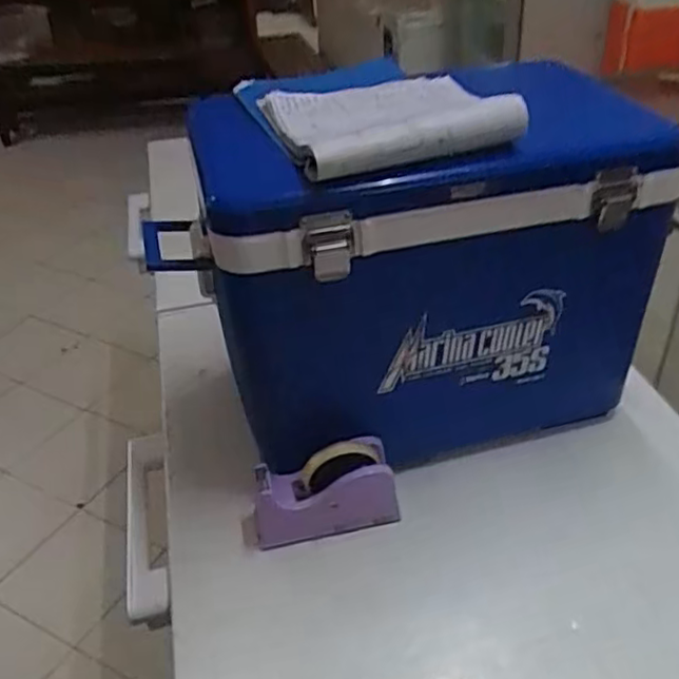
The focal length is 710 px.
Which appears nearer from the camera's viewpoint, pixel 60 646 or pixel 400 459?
pixel 400 459

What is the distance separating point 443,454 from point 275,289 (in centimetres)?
31.8

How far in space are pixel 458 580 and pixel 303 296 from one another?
0.339m

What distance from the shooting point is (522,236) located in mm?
687

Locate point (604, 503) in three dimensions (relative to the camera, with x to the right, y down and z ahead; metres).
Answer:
(0.305, 0.188, 0.793)

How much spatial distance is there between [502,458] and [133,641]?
122.6 centimetres

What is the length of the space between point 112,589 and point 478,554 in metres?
1.380

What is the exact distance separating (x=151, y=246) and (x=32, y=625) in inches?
52.96

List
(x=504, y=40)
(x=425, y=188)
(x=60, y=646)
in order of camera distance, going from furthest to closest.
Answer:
1. (x=504, y=40)
2. (x=60, y=646)
3. (x=425, y=188)

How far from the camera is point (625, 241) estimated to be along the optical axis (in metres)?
0.718

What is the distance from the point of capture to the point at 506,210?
668 mm

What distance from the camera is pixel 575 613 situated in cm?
69.4

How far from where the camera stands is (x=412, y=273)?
0.683m

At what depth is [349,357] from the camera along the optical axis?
0.743 metres

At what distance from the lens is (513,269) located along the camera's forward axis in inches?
27.90

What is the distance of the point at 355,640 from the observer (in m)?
0.699

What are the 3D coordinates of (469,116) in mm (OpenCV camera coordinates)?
(117, -200, 630)

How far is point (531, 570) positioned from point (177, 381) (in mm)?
651

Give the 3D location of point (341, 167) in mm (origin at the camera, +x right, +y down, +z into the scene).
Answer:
(2, -150, 616)

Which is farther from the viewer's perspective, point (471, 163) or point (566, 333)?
point (566, 333)

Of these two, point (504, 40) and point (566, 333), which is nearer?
point (566, 333)

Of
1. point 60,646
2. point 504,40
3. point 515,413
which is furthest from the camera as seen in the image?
point 504,40

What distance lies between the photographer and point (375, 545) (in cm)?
78.6
